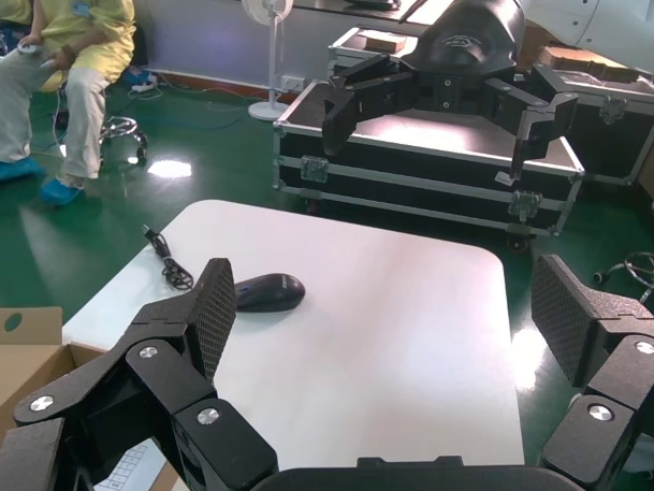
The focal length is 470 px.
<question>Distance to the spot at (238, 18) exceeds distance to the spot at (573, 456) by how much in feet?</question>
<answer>10.6 feet</answer>
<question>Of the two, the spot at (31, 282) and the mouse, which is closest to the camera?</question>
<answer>the mouse</answer>
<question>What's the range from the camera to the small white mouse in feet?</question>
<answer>I don't see the small white mouse anywhere in the frame.</answer>
